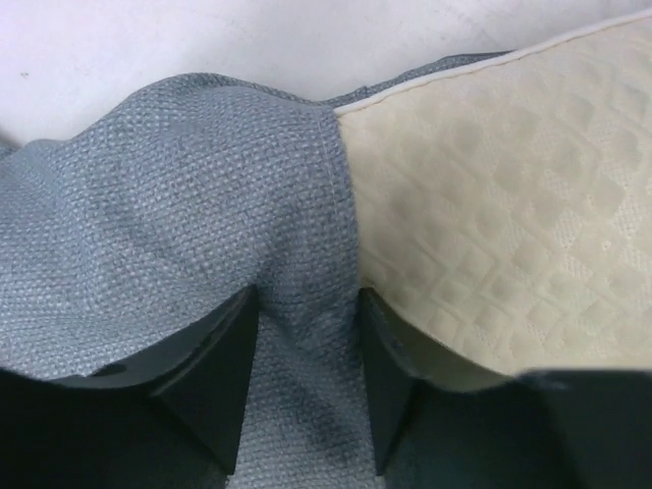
Could you work out the distance between the point at (630, 179) and the pillowcase seen at (172, 203)? Answer in centimetres. Leave out the unit. -> 16.9
Could you work out the distance between the point at (343, 426) and the point at (330, 193)? Answer in centimetres. Leave out the unit. -> 8.4
Could you work out the distance between the point at (367, 449) and the point at (141, 34)? Answer in centimetres. Leave out the unit. -> 23.2
